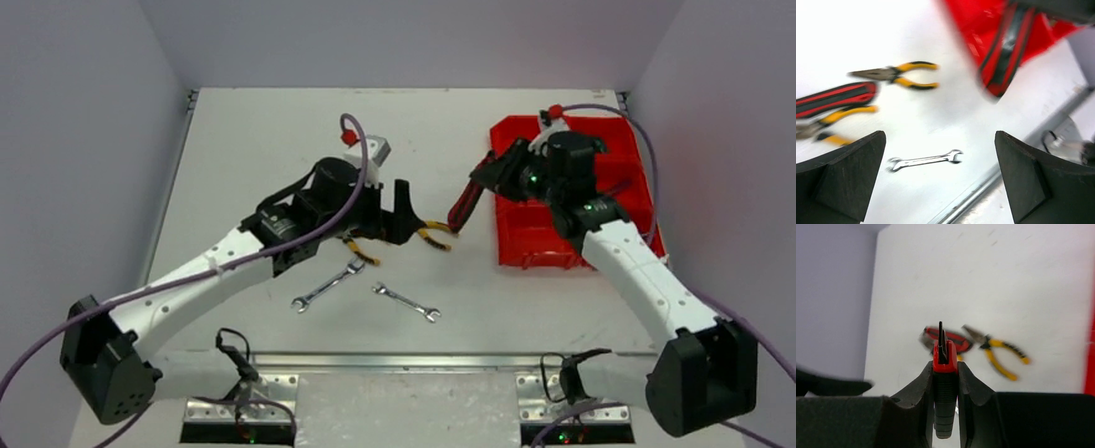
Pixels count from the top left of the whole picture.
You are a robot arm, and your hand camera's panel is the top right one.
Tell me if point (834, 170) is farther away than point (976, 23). No.
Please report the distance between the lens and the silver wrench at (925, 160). Approx. 353 millimeters.
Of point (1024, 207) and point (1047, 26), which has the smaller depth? Point (1024, 207).
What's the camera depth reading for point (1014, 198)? Approx. 109 millimeters.
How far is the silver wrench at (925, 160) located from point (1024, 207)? Approx. 274 millimeters.
